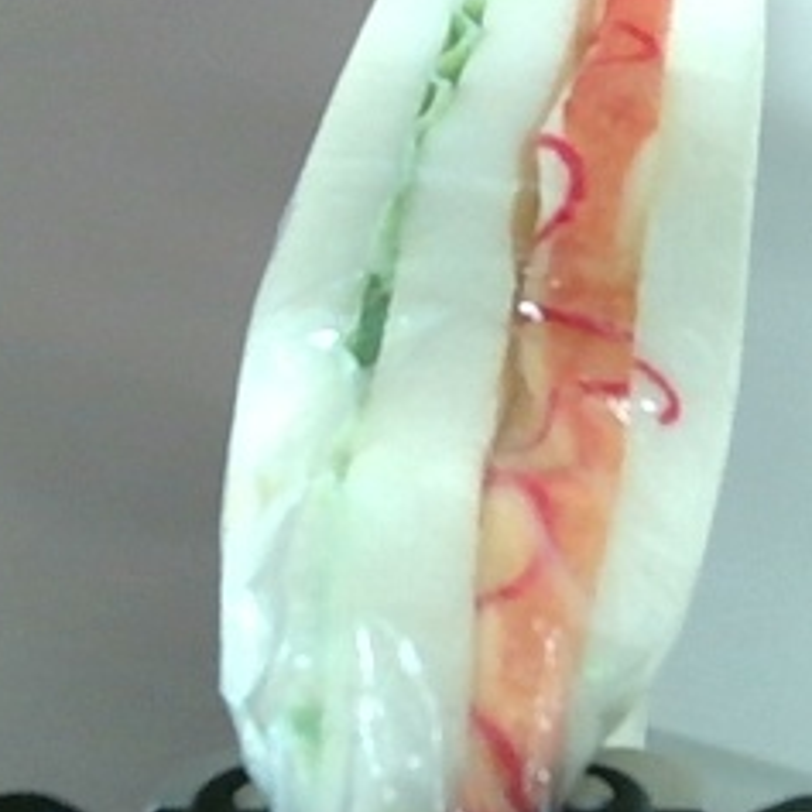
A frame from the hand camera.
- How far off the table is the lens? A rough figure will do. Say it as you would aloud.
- Eleven inches.
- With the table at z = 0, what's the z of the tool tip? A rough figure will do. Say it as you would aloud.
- Five inches.
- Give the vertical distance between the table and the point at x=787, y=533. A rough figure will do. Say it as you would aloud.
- Zero inches.
